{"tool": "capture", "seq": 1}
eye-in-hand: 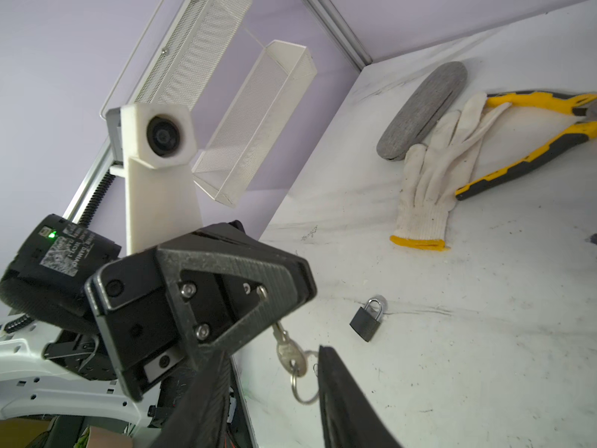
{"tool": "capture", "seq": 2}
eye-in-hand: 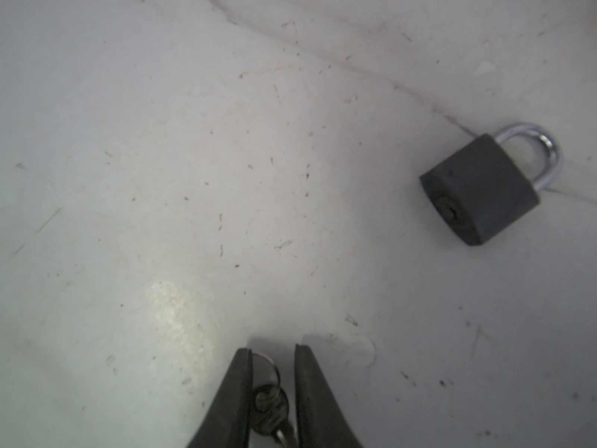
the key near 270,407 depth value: 3.7 inches
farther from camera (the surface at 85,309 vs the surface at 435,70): the surface at 435,70
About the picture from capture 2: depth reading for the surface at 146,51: 4.4 inches
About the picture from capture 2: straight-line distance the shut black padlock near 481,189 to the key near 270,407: 4.3 inches
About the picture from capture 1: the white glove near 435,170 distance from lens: 13.9 inches
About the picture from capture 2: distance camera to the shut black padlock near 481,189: 4.0 inches
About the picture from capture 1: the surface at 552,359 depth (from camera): 9.1 inches
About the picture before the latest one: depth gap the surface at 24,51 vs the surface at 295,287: 11.4 inches
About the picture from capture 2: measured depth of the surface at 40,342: 3.6 inches
